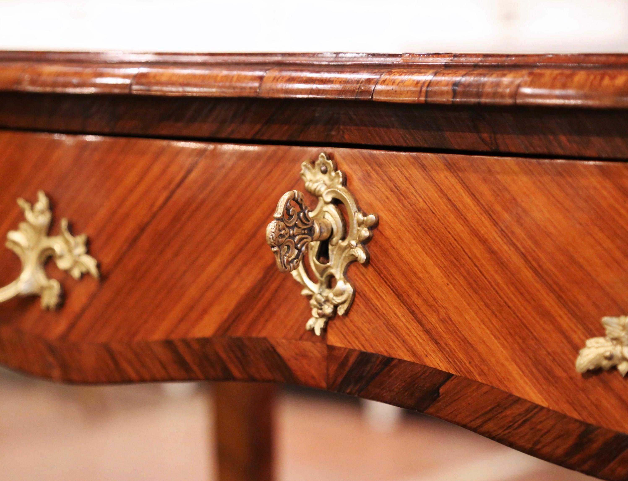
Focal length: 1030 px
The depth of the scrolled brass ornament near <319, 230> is 533 mm.
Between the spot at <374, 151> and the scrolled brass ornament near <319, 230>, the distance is 50 mm.
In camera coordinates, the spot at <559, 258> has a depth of 483 mm.
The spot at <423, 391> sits 537 mm from the camera.
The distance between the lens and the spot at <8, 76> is 604 mm.
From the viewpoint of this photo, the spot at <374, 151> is 526 mm away.
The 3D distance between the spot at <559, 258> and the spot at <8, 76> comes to 336 mm.
